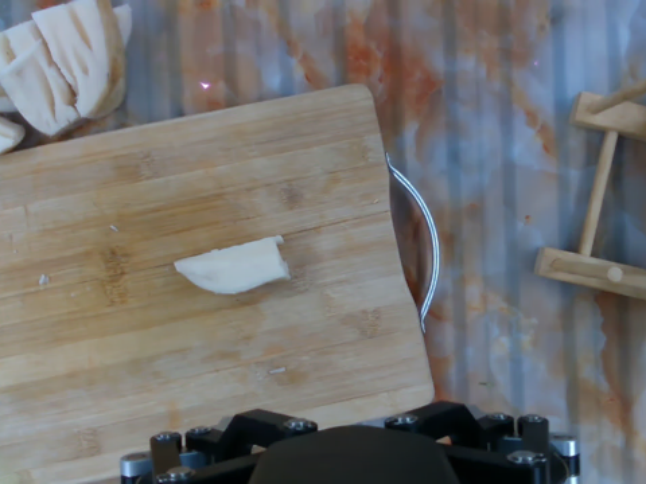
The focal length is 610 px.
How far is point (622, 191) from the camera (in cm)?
45.3
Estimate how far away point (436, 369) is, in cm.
45.2
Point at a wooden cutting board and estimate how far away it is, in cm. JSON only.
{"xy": [104, 356], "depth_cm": 42.7}
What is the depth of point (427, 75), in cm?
44.8
